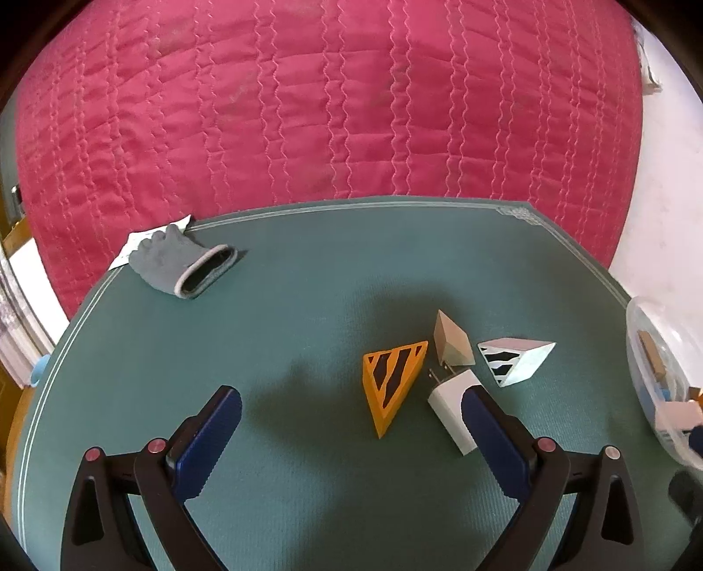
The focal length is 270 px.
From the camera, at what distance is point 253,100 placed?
0.962ft

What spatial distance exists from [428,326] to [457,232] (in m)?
0.180

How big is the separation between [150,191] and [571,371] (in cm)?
60.7

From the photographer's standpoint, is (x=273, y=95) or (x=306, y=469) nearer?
(x=306, y=469)

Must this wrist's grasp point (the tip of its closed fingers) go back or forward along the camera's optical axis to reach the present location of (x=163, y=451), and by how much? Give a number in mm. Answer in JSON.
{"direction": "back", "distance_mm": 72}

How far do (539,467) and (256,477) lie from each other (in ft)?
0.444

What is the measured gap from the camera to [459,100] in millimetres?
316

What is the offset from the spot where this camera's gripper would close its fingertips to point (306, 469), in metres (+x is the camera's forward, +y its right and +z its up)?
(-0.003, -0.024, -0.053)

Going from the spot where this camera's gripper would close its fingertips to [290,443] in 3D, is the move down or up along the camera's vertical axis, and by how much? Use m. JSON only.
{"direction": "down", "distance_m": 0.043}

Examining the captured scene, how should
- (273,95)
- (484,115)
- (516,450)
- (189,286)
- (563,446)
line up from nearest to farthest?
(516,450), (563,446), (189,286), (273,95), (484,115)

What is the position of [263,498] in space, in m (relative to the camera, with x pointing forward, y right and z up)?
(0.113, -0.047, -0.101)

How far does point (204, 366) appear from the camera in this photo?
0.180 metres

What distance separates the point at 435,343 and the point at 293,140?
0.351m

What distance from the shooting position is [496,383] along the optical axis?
6.36 inches

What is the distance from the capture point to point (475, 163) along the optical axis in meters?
0.392

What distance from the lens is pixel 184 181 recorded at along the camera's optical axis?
348 mm

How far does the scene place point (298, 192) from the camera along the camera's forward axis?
39.8cm

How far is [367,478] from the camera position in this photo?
123 millimetres

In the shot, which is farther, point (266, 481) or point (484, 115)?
point (484, 115)

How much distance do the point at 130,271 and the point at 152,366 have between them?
0.708ft

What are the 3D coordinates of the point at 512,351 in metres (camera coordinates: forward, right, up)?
(0.142, 0.097, -0.026)

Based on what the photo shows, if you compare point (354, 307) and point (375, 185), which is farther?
point (375, 185)

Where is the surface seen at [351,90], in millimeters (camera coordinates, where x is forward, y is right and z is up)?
(305, 0, 319)

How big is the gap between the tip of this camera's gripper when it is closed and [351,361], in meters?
0.053

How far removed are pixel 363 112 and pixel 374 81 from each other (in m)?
0.055

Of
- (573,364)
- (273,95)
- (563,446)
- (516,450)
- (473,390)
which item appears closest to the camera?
(516,450)

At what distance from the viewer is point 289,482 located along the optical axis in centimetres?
12.1
